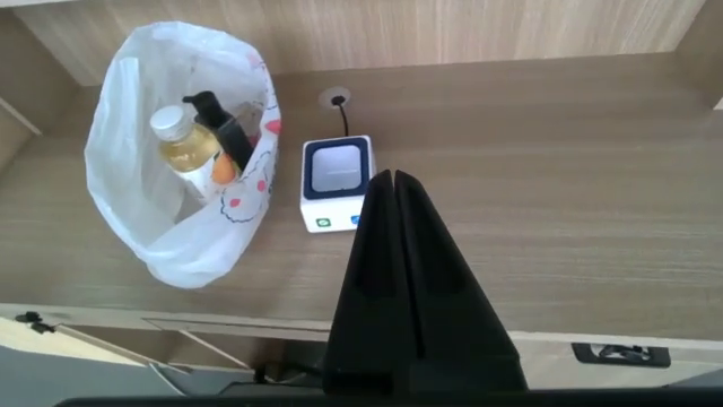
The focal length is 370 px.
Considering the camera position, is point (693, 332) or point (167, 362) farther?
point (167, 362)

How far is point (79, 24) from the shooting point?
668 mm

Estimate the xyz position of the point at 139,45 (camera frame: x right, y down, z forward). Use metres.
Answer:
(-0.291, -0.206, 0.486)

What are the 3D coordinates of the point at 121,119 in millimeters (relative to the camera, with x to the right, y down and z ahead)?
(-283, -98, 438)

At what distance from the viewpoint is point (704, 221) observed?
0.443 meters

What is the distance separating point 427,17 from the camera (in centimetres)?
60.2

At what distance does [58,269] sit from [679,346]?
76.8cm

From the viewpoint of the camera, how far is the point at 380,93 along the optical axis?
25.63 inches

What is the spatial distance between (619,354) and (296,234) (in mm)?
423

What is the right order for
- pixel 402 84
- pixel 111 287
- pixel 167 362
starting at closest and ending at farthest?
pixel 111 287
pixel 402 84
pixel 167 362

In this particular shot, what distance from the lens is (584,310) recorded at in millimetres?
398

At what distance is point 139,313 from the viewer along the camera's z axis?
1.510 feet

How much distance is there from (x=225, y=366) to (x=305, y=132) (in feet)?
2.482

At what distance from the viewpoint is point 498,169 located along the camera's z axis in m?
0.521

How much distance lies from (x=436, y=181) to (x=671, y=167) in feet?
1.019

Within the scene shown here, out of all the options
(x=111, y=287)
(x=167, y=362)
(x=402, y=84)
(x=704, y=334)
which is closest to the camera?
(x=704, y=334)

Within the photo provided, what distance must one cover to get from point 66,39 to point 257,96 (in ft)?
1.431

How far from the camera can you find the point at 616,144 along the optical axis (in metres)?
0.522

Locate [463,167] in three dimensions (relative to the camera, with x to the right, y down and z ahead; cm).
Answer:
(14.9, -4.9, 53.0)

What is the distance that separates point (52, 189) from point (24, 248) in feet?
0.369

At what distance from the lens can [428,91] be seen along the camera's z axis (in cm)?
63.6

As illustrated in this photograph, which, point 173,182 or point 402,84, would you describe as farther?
point 402,84

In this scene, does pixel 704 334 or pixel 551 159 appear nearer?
pixel 704 334
